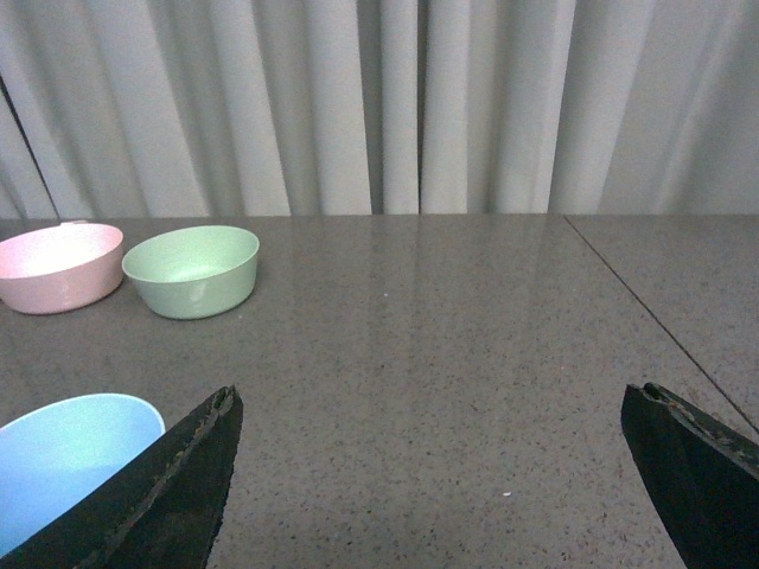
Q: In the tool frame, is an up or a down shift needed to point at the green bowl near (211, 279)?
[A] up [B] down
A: B
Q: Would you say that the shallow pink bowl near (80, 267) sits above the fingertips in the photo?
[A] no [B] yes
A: B
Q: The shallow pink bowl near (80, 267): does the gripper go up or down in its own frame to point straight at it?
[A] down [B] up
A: A
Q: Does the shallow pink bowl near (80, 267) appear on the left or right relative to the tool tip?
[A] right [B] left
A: B
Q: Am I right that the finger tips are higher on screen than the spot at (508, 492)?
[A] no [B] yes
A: B
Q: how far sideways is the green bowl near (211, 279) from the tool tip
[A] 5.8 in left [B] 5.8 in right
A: A
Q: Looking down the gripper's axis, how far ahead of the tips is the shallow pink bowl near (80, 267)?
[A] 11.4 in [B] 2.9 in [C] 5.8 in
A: A
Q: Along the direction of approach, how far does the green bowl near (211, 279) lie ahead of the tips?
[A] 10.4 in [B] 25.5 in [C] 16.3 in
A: A
